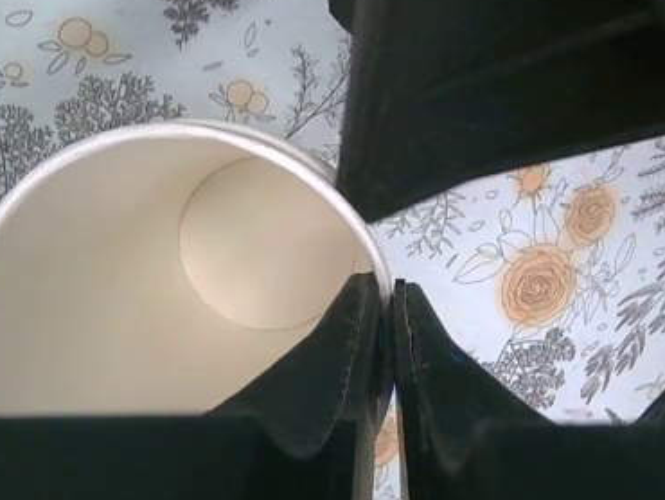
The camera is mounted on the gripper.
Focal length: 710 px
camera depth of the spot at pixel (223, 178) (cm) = 19.8
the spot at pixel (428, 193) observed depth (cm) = 14.8
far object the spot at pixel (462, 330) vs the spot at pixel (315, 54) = spot at pixel (462, 330)
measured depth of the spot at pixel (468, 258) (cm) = 31.5
